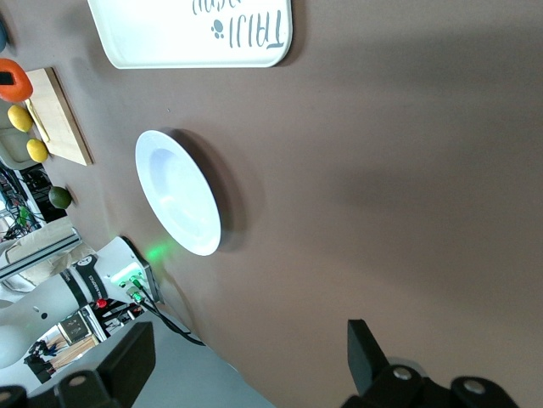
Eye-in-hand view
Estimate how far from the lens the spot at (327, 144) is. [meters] Looks like 0.326m.
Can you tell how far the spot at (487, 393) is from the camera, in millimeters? 92mm.
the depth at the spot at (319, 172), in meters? Depth: 0.349m.
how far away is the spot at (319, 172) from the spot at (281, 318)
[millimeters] My estimate is 292mm.
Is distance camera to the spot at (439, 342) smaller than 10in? Nope.
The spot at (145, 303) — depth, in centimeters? I'd estimate 89.8cm.
